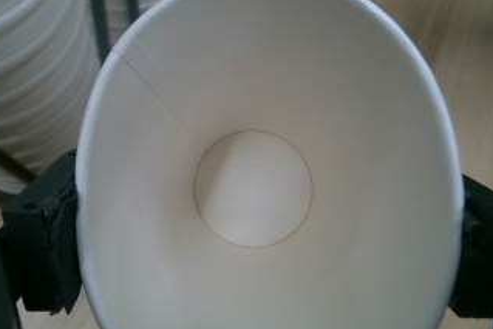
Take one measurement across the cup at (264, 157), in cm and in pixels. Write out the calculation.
Real size ≈ 8.0 cm
Endpoints: (78, 157), (458, 157)
Size in the image = 458 − 78 = 380 px
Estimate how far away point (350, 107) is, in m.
0.091
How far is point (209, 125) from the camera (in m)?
0.128
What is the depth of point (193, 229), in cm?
13.2
